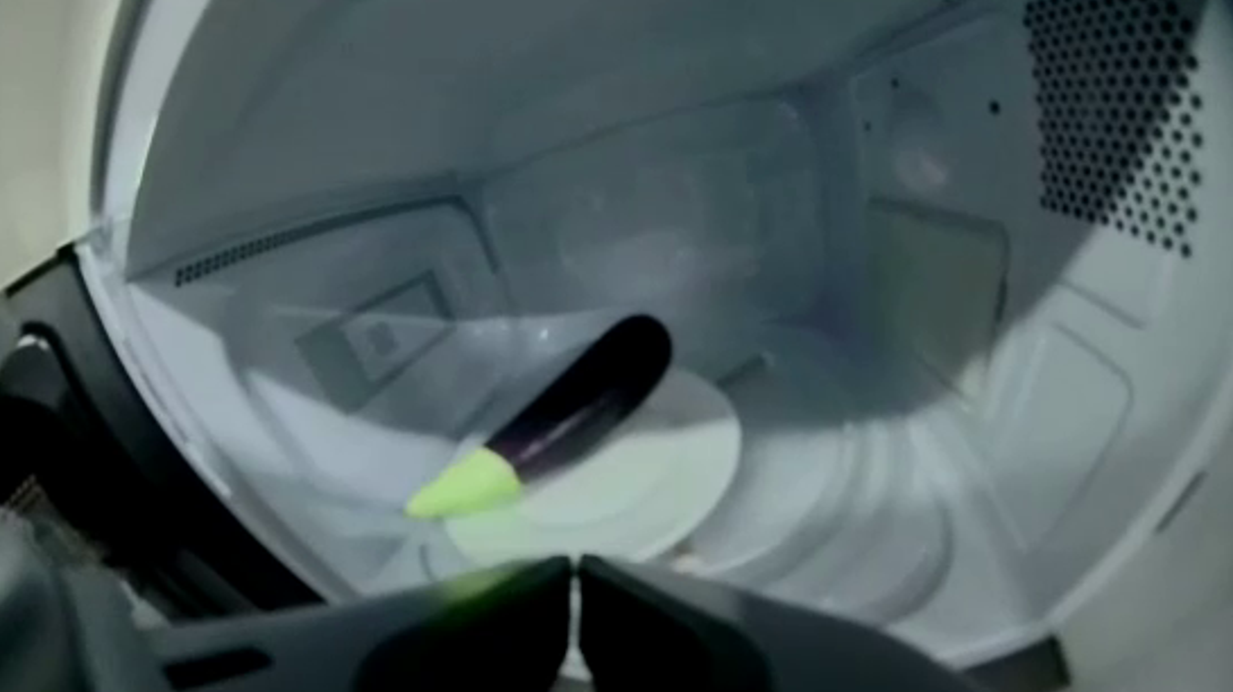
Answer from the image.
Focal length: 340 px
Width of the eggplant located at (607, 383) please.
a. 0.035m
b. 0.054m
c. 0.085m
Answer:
a.
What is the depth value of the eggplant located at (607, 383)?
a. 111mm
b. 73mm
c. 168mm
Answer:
c.
